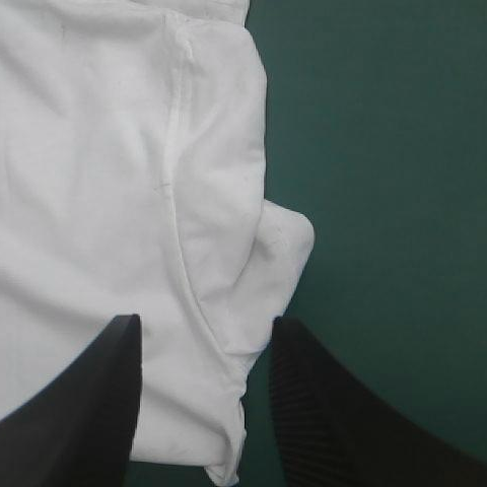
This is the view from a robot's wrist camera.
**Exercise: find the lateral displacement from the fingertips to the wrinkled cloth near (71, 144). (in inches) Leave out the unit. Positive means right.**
-3.4

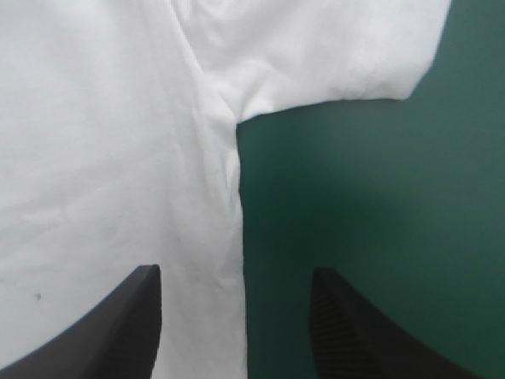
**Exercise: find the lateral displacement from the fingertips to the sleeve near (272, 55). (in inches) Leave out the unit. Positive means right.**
0.5

